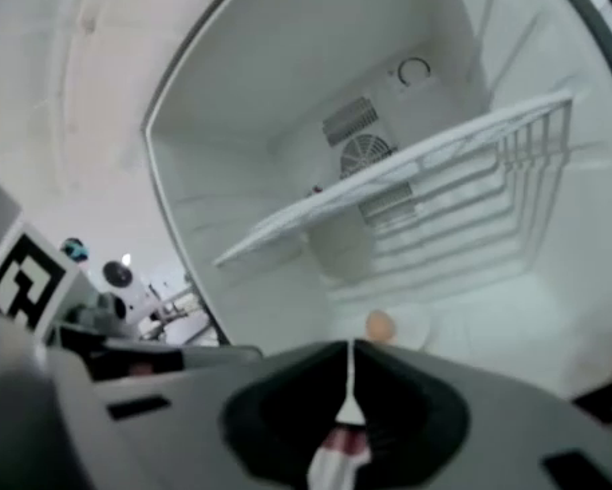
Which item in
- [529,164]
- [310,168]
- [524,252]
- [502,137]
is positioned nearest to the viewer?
[529,164]

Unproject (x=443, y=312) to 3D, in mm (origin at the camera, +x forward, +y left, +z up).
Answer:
(243, -198, -102)

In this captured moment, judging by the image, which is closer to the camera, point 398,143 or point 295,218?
point 295,218

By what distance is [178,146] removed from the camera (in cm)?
25.1

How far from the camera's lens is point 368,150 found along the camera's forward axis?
0.269 metres

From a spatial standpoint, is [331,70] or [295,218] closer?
[295,218]

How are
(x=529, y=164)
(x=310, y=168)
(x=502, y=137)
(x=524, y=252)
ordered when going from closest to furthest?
(x=529, y=164)
(x=502, y=137)
(x=524, y=252)
(x=310, y=168)

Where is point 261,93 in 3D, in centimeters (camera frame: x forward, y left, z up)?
(23.7, 6.7, 20.1)

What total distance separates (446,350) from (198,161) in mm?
406

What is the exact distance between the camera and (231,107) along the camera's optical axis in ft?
0.803

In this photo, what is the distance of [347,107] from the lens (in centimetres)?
27.3

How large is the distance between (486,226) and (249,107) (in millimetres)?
379

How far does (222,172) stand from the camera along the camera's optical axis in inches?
11.67

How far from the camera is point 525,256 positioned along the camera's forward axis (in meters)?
0.178

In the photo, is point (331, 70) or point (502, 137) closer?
point (502, 137)

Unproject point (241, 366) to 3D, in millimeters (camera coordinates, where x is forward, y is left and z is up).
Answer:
(71, 26, -46)

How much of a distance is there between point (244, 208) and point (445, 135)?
28.0 centimetres

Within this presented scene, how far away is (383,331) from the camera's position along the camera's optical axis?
0.252 m

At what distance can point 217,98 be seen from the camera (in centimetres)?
21.9

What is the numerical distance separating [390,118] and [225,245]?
0.289m

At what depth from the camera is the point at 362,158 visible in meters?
0.278

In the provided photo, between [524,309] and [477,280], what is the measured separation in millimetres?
91

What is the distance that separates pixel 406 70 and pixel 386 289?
13.89 inches
